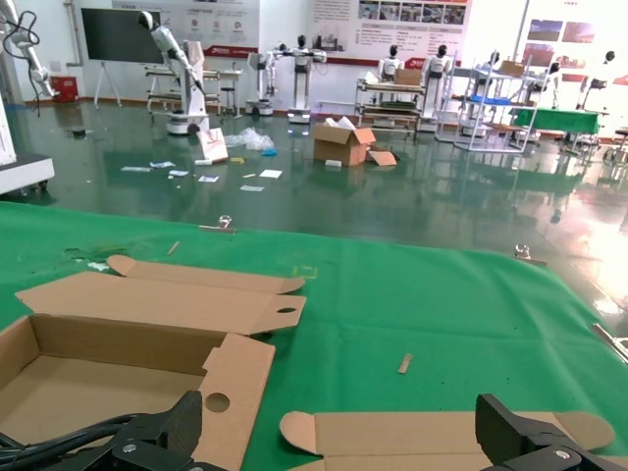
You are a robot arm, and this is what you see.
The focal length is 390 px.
[INFO] the spot at 119,60 or the spot at 270,190 farther away: The spot at 119,60.
[INFO] the spot at 565,189 camera distance: 3.74 meters.
[INFO] estimated depth of the spot at 199,134: 3.98 meters.
[INFO] depth of the spot at 205,196: 3.03 meters.
[INFO] lens-to-spot at 212,36 distance: 5.33 meters.
[INFO] the spot at 549,405 depth from viewpoint: 0.40 meters.
